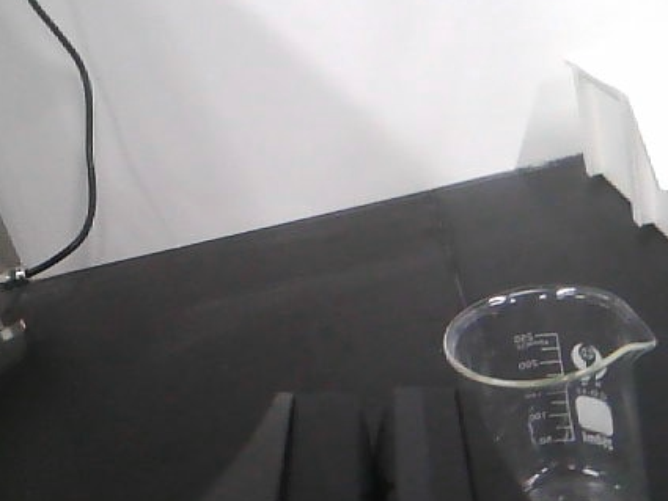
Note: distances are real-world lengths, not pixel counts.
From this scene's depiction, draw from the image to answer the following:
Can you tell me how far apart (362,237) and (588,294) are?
0.416m

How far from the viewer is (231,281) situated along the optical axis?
722mm

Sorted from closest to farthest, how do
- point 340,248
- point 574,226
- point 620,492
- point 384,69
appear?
point 620,492 < point 574,226 < point 340,248 < point 384,69

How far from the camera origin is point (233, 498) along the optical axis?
0.087 metres

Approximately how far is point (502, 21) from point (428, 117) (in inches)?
4.67

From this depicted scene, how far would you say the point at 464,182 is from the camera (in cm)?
81.6

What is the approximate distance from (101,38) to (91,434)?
42.5 cm

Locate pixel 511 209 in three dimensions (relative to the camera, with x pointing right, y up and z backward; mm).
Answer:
(165, 37, -708)

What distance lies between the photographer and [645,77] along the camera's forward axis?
70.9 cm

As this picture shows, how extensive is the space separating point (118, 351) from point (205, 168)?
254 millimetres

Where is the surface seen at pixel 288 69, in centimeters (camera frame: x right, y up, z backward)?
(-4.6, 18.3, -78.8)

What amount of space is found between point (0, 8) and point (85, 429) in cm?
45.4

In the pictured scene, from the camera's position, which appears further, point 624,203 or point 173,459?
point 624,203

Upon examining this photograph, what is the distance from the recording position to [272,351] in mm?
575

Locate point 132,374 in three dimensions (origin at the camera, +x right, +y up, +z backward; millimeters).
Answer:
(-153, -95, -601)

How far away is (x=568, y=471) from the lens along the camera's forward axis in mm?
318

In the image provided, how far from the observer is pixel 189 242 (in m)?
0.859

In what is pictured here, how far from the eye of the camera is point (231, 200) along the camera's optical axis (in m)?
0.841

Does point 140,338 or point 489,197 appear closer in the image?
point 140,338

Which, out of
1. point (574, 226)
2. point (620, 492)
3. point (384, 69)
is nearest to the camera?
point (620, 492)

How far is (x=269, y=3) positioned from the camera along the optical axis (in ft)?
2.512

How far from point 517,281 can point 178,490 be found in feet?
0.932

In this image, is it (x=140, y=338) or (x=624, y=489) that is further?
(x=140, y=338)
